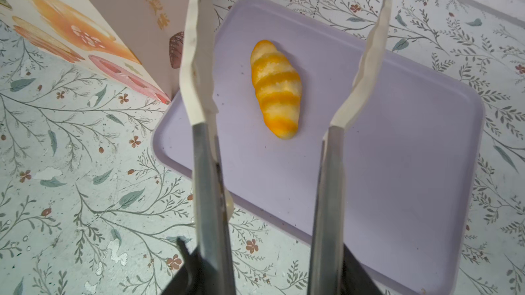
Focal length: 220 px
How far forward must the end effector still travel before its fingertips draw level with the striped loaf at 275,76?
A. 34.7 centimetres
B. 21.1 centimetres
B. 21.1 centimetres
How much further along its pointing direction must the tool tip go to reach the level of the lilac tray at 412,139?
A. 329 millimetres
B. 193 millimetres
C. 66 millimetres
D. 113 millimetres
B. 193 millimetres
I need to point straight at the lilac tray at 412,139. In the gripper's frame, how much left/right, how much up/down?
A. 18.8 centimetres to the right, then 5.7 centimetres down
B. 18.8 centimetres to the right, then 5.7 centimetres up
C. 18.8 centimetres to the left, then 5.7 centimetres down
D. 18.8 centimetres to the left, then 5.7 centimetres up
A. 18.8 centimetres to the right, then 5.7 centimetres down
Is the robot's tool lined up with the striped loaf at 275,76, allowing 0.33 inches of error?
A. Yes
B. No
B. No
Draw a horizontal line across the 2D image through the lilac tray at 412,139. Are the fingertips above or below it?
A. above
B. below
B. below
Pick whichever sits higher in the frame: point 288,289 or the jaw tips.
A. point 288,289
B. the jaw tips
B. the jaw tips
